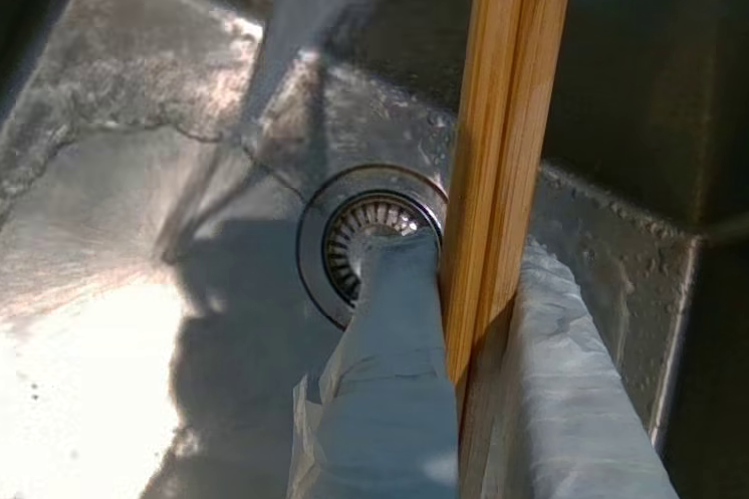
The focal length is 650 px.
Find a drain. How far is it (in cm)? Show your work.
Location: (377, 200)
Edges: (304, 284), (419, 175)
Size in the image = √((419 − 304)² + (284 − 175)²) = 158 px
Real size ≈ 11.4 cm
Depth = focal length × real size / size in the image = 650 × 11.4 / 158 = 46.9 cm
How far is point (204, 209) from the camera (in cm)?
41.1
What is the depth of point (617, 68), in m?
0.38
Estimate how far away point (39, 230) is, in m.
0.38
